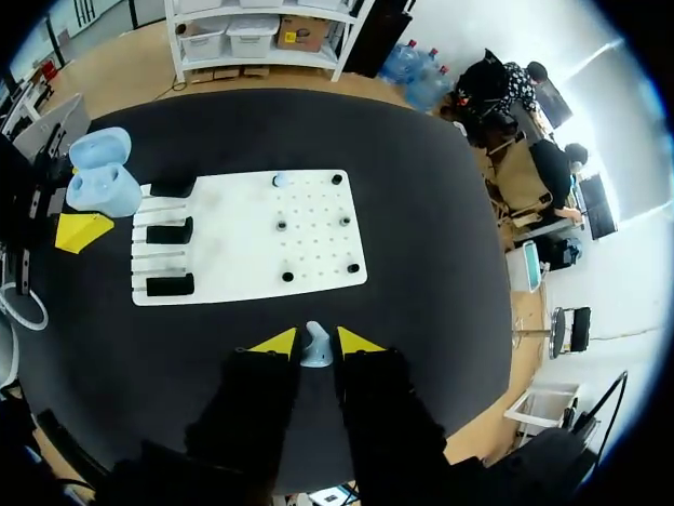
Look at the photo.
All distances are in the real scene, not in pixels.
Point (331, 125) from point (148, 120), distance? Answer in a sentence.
The Euclidean distance from point (331, 125) to point (148, 120) measures 0.319 m.
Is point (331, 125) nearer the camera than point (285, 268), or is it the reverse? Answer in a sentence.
When point (331, 125) and point (285, 268) are compared by distance to the camera, the closer is point (285, 268).
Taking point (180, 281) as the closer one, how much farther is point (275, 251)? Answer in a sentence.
Subtracting the depth of point (180, 281) from that of point (275, 251) gives 0.063 m.
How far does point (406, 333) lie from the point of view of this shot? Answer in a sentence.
The estimated depth of point (406, 333) from the camera is 0.298 m.
